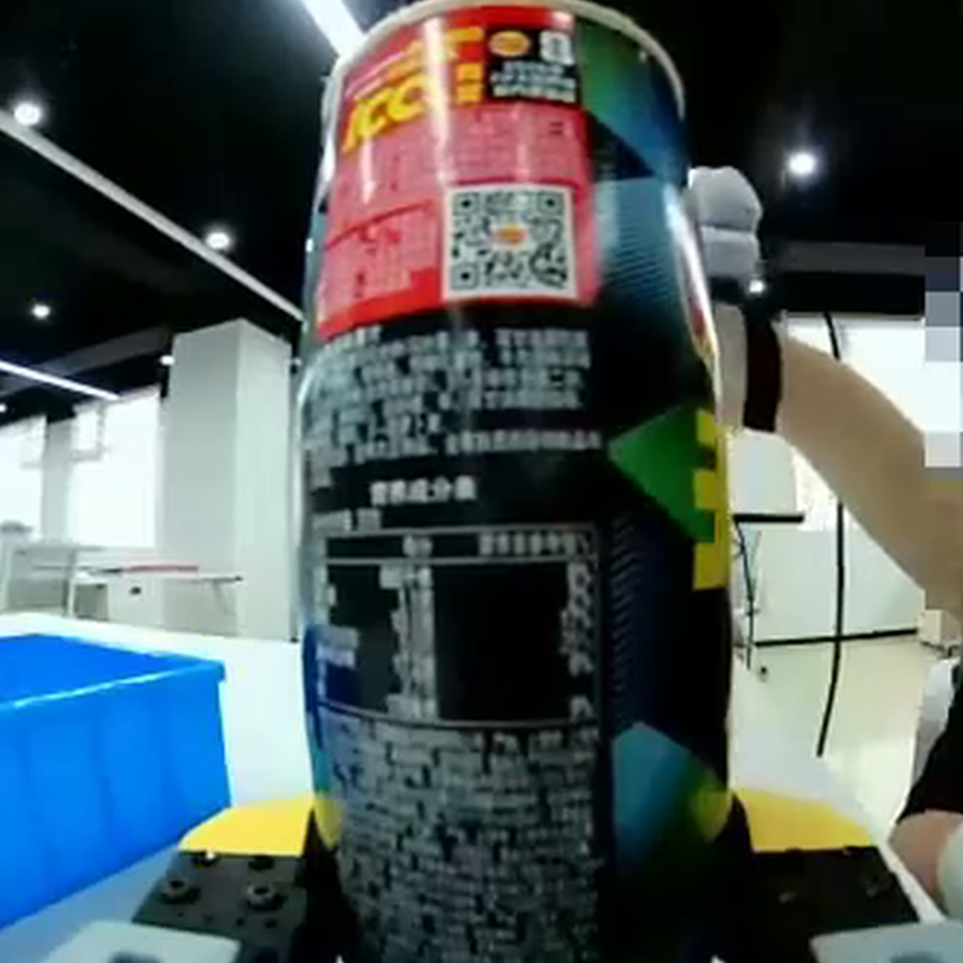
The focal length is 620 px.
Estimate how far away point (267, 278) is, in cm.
382.9
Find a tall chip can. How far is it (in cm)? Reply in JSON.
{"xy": [515, 567], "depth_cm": 6.7}
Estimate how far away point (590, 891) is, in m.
0.064
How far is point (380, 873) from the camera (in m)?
0.069
